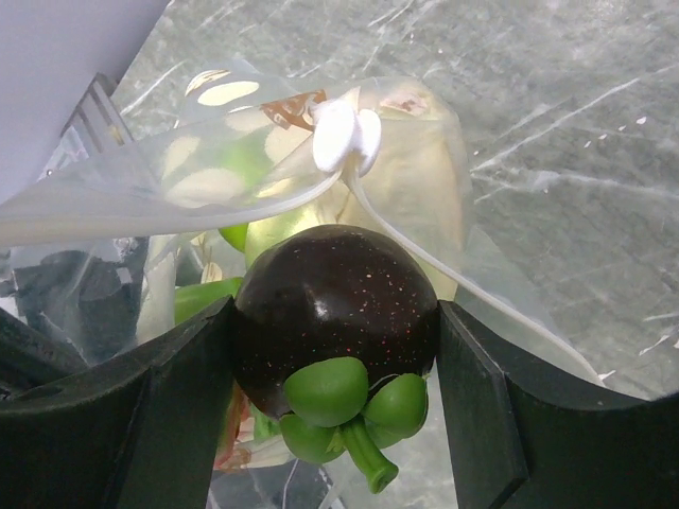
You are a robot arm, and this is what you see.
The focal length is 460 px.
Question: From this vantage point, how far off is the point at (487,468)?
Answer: 9 cm

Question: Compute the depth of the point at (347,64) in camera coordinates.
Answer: 36 cm

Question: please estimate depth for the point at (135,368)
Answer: 9 cm

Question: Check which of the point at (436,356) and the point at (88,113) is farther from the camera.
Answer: The point at (88,113)

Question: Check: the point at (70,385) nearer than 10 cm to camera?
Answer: Yes

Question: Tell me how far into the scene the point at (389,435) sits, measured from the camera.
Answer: 12 cm

